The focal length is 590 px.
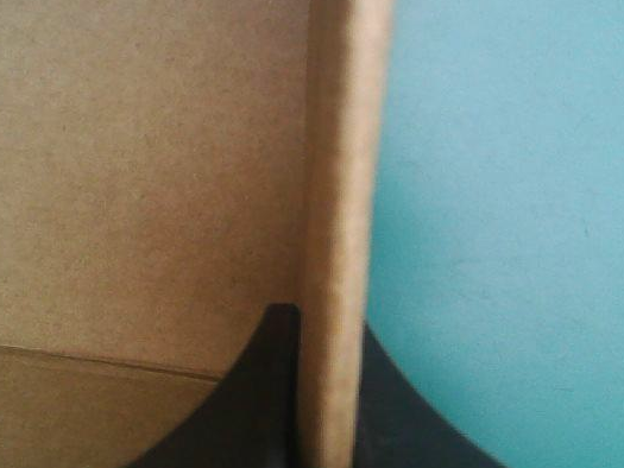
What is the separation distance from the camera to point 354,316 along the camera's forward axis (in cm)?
7.1

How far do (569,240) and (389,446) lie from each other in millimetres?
193

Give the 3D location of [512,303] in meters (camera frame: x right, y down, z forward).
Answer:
(0.082, 0.028, 0.245)

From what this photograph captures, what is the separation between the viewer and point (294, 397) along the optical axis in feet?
0.318

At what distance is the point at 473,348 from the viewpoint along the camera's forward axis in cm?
24.9

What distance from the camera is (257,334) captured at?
104 millimetres

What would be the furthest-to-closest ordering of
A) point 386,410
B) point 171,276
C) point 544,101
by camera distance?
point 544,101 → point 171,276 → point 386,410

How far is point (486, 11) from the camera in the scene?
9.01 inches

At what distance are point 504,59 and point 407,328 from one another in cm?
11.6

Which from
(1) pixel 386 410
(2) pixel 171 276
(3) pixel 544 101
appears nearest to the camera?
(1) pixel 386 410

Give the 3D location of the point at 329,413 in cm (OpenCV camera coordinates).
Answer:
(0.2, 2.2, 7.4)

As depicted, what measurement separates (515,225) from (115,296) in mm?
156

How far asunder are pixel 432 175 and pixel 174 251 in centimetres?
11.4

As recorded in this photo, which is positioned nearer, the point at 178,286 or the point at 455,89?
the point at 178,286

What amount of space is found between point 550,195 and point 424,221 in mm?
51

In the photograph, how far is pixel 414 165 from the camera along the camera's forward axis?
0.785 feet

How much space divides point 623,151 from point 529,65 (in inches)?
1.98

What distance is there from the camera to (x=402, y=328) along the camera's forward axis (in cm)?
24.9

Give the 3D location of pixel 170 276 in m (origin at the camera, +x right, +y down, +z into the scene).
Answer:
(-0.042, 0.013, 0.177)

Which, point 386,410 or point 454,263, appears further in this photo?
point 454,263

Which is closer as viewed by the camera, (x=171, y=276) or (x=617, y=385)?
(x=171, y=276)

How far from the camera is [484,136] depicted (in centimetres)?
23.6

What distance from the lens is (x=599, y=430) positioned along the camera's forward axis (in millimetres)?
250
